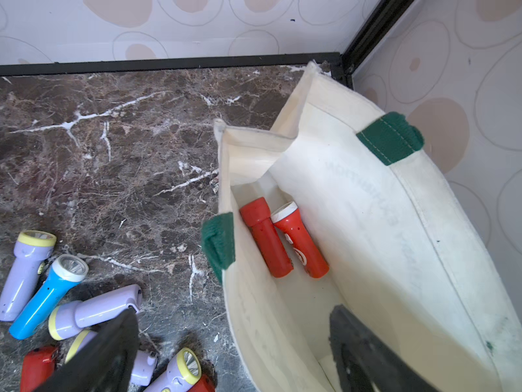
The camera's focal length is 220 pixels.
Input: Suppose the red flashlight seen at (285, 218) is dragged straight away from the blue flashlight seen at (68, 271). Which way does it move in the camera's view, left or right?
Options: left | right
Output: right
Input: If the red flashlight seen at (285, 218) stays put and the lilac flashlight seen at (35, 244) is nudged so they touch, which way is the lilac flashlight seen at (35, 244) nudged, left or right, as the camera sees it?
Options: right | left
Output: right
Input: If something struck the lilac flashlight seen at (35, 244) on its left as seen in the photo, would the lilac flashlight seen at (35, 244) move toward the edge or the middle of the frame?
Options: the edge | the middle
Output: the middle
